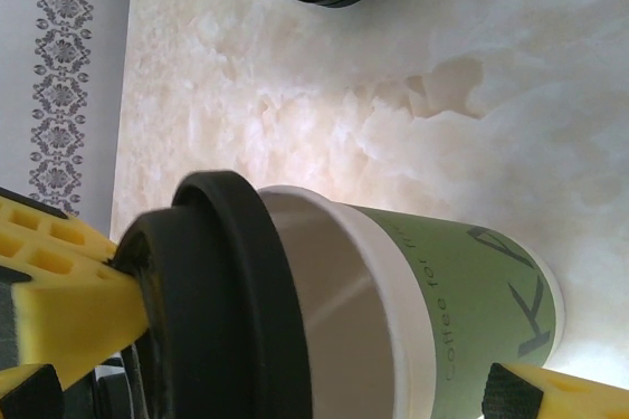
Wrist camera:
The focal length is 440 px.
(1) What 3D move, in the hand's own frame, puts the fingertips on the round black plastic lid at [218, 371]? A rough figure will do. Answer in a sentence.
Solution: It needs 10 mm to the left, 17 mm up and 12 mm back.
